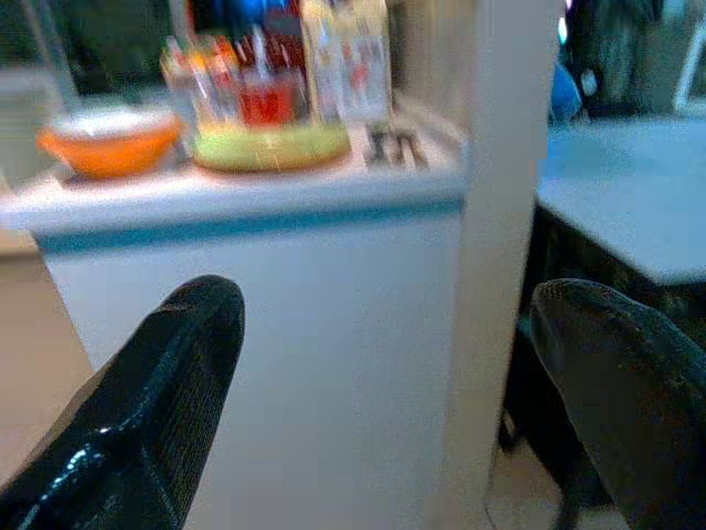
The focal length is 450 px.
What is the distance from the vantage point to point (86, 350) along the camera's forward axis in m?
0.616

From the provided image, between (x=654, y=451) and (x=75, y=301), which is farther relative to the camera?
(x=75, y=301)

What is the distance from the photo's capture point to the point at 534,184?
551 millimetres

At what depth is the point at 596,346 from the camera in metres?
0.079

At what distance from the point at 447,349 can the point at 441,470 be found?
0.302m

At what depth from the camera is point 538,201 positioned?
25.10 inches

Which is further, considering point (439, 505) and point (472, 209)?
point (439, 505)

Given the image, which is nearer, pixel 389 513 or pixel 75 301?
pixel 75 301

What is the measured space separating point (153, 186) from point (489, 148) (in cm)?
39.6

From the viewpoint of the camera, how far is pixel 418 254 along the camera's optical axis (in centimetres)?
59.6

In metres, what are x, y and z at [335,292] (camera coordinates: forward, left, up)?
(0.612, 0.022, -0.042)

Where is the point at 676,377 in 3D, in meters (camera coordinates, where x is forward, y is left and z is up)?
(0.063, -0.046, -0.016)

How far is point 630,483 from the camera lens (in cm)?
7.2

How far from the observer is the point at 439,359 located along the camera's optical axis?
70.1 cm

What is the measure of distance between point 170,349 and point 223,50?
3.120 feet

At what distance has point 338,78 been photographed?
0.796 metres

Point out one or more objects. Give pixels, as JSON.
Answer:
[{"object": "grey-blue table", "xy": [619, 188]}]

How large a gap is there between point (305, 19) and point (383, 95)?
7.31 inches
